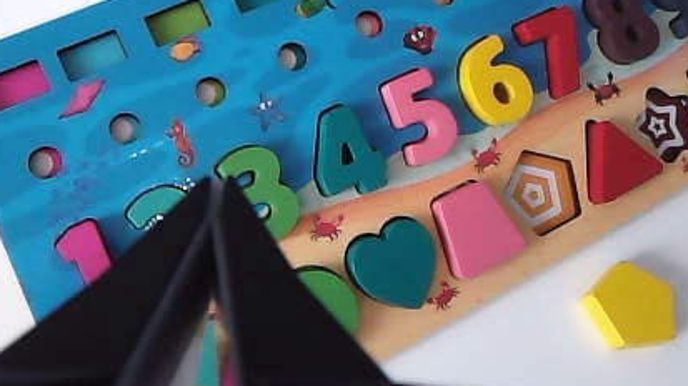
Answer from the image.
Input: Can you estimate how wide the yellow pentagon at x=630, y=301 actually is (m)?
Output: 0.036 metres
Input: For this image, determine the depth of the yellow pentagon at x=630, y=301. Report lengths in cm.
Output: 31.4 centimetres
